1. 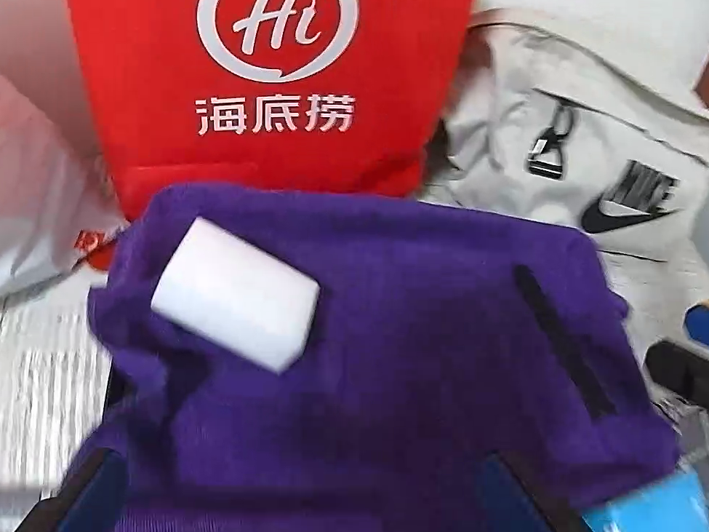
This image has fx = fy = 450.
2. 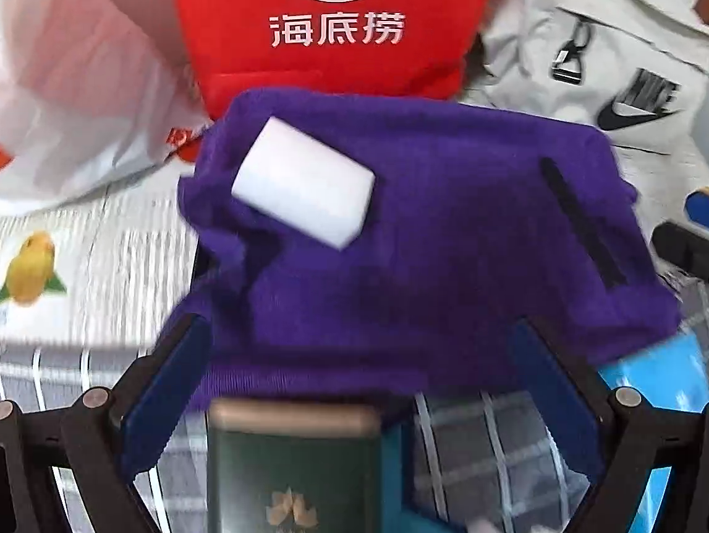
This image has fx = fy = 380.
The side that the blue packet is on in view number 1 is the right.
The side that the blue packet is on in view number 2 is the right.
